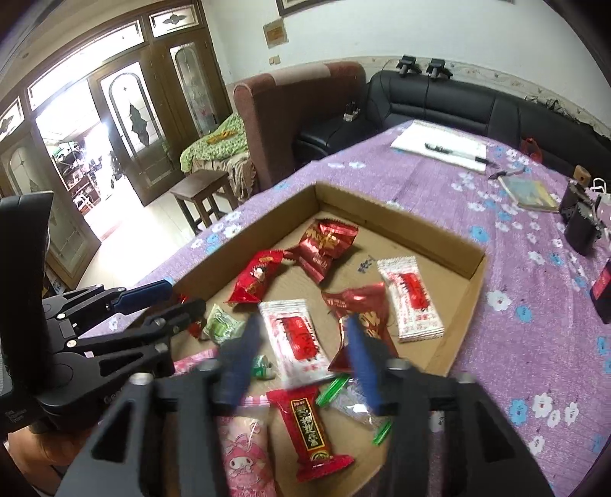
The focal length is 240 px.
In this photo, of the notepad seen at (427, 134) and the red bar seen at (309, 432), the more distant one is the notepad.
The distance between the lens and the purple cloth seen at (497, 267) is 17.9 centimeters.
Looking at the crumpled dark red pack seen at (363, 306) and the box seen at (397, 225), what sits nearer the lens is the crumpled dark red pack.
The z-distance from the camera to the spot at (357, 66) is 125.8 centimeters.
